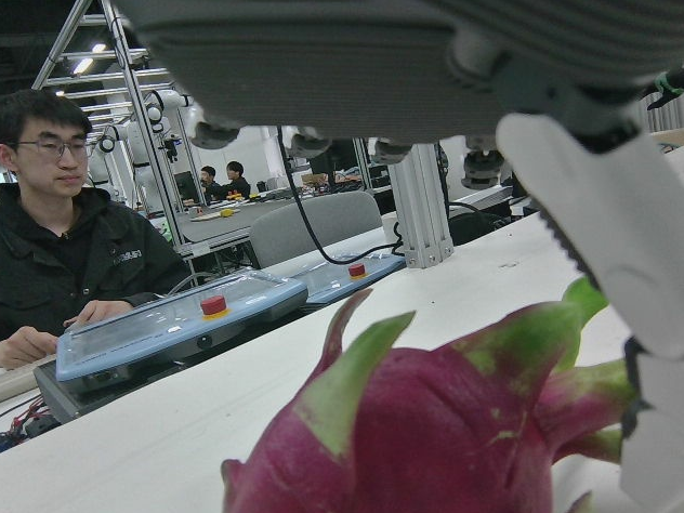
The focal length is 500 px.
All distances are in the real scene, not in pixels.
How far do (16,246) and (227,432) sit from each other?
1089 mm

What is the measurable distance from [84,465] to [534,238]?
0.58 m

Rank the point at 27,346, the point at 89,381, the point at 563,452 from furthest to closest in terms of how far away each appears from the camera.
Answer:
the point at 27,346, the point at 89,381, the point at 563,452

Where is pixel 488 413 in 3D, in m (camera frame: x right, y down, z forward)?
(0.044, 0.047, 0.149)

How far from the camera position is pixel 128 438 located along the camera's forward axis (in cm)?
37.6

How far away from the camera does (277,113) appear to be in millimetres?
98

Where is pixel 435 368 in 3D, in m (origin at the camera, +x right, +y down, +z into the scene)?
(0.030, 0.036, 0.159)

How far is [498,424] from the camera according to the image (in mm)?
148

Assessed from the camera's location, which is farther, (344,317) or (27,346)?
(27,346)

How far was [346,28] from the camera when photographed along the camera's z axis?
0.08 meters

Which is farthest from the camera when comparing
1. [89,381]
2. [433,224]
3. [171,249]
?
[171,249]

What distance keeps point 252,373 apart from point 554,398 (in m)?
0.32

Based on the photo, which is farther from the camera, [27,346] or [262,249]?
[262,249]

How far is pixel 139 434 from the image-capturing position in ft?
1.24

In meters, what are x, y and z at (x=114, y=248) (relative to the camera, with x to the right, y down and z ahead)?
(-0.576, -0.021, 1.265)

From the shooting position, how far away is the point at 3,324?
1.13 m

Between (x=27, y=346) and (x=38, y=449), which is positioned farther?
(x=27, y=346)

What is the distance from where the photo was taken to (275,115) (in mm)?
99

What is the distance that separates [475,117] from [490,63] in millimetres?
18

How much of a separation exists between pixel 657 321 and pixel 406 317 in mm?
86

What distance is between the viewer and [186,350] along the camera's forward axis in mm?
563

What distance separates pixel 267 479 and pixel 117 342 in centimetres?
51.6

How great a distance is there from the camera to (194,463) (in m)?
0.32
